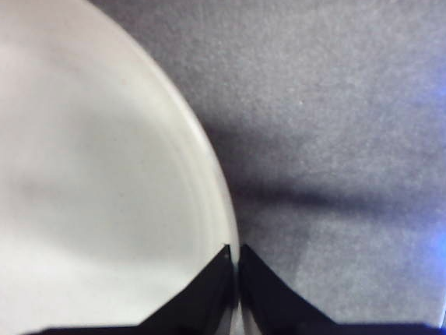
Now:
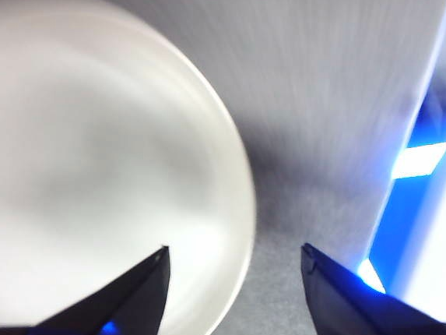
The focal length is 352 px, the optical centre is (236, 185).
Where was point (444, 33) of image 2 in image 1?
out of view
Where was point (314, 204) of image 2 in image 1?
[371, 171]
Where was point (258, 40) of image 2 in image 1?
out of view
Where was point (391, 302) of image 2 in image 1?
on the gripper
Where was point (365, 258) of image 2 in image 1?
out of view
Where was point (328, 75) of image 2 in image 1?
out of view
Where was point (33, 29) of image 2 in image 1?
out of view
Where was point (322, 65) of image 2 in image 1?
out of view
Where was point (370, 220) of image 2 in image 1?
out of view
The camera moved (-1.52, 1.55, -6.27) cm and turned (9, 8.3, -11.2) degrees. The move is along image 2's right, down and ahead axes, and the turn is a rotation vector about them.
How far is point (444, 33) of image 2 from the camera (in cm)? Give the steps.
In image 1: out of view, so can't triangulate
Depth by eye: about 20.6 cm
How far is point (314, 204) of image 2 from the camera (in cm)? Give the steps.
In image 1: (371, 171)
Lens distortion: small
Corrected for the turn = (371, 171) rotated by (-9, -8.3, 11.2) degrees = (311, 247)
Shift in y = 247 - 204 = 43 px
Pixels from centre = 247 - 185 = 62 px
Depth = (focal length * move down - pixels from centre * move ahead) / shift = (352 * 1.55 - 62 * (-6.27)) / 43 = (545.6 - (-388.74)) / 43 = 934.34 / 43 = 21.7 cm
